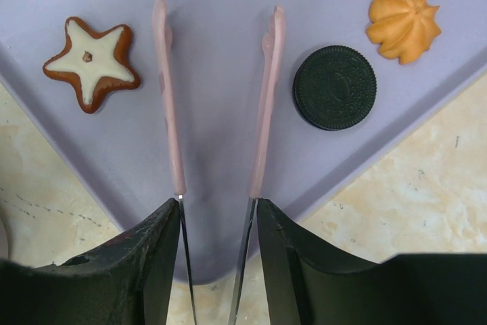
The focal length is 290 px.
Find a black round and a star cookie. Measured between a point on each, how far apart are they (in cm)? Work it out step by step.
Black round: at (334, 80), depth ≈ 16.0 cm
Star cookie: at (91, 66), depth ≈ 15.0 cm
Gap across the image ≈ 12.9 cm
Depth gap = 16.0 − 15.0 = 1.0 cm
Straight-line distance = √(gap across the image² + depth gap²) = √(12.9² + 1.0²) = 12.9 cm
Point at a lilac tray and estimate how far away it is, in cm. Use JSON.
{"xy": [109, 143], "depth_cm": 16.2}
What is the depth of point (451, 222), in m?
0.18
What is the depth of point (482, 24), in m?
0.18
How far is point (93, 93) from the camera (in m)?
0.15
